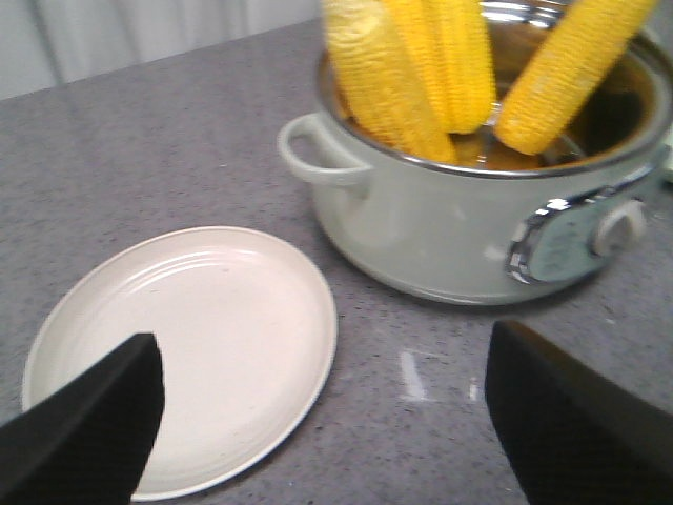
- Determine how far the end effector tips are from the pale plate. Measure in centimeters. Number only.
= 27
